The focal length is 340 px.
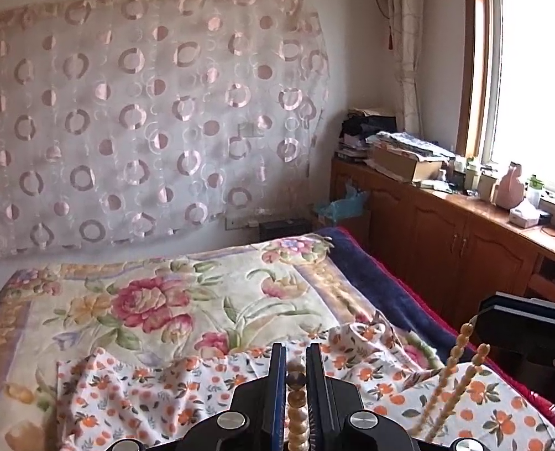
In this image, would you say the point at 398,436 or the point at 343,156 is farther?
the point at 343,156

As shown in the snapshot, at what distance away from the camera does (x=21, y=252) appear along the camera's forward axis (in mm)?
1629

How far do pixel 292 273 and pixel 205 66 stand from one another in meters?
1.297

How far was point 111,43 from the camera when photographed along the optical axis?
1.507 metres

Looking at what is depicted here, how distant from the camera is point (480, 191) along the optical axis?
1567 mm

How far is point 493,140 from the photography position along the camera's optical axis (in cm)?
168.6

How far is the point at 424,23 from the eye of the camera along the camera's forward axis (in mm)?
1796

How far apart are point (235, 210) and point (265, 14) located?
4.126ft

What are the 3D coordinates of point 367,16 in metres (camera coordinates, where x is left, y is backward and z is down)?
(-0.598, -2.006, -1.494)

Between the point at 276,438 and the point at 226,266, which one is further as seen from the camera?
the point at 226,266

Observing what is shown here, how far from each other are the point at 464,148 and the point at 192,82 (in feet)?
5.252

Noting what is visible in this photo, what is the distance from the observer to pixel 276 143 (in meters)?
2.089

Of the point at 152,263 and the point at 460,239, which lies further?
the point at 460,239

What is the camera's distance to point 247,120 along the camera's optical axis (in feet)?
6.482

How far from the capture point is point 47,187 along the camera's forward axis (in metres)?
1.611

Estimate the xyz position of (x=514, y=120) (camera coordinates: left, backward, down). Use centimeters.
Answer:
(-131.8, -152.2, -64.9)

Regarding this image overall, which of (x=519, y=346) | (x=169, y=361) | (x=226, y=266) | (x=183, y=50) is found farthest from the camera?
(x=183, y=50)

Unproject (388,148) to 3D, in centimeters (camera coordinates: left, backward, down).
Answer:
(-60.4, -177.6, -43.7)

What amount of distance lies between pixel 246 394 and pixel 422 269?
1.755 meters

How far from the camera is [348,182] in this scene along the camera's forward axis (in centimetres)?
216.8

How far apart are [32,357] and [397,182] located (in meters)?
1.802

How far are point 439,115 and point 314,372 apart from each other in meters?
2.183

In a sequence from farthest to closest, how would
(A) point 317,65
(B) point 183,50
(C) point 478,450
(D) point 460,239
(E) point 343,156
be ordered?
(E) point 343,156
(A) point 317,65
(B) point 183,50
(D) point 460,239
(C) point 478,450
